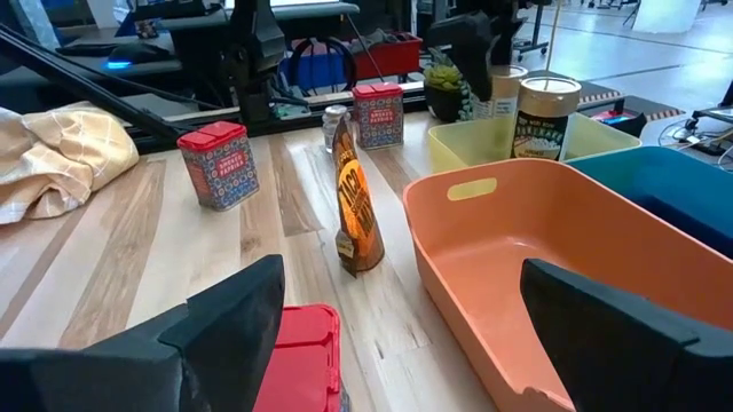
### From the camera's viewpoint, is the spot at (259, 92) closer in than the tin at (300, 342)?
no

